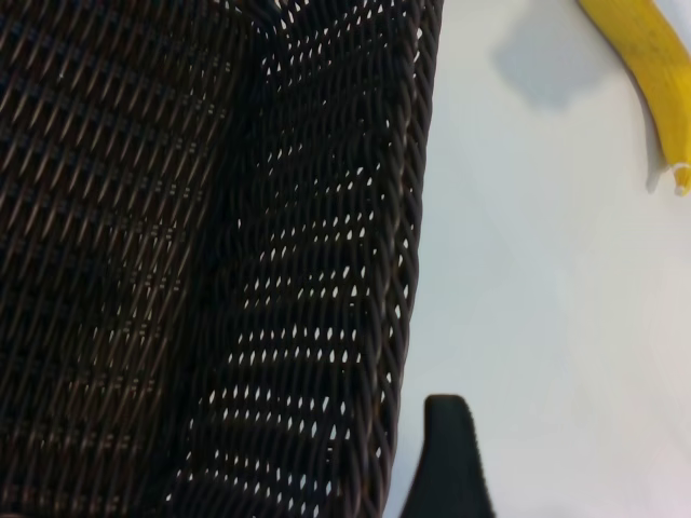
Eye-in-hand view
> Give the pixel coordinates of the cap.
I can't find the cap in this picture.
> How far does the banana lie from the point of view of this shot? Tell me briefly.
It's 40.9cm away.
